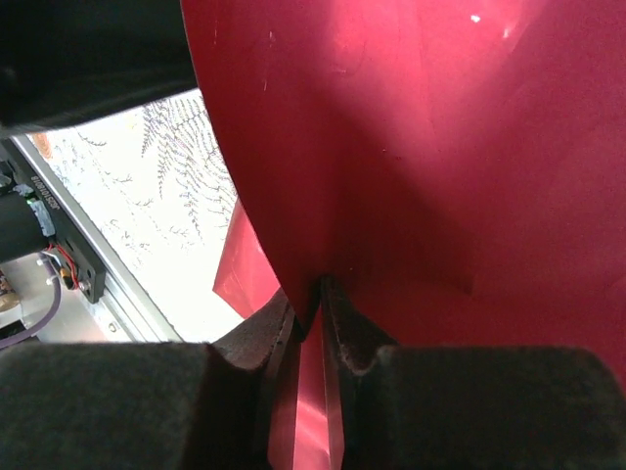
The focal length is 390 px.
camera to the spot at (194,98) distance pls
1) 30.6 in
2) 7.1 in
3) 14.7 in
2)
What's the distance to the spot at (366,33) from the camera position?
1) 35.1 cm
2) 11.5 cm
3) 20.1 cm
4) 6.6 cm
2)
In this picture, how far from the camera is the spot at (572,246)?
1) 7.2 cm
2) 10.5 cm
2)
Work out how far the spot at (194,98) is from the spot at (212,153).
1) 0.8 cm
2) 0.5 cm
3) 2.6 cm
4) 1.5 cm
3)
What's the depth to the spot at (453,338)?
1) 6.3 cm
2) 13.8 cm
2)
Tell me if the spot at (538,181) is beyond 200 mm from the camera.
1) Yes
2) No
2)
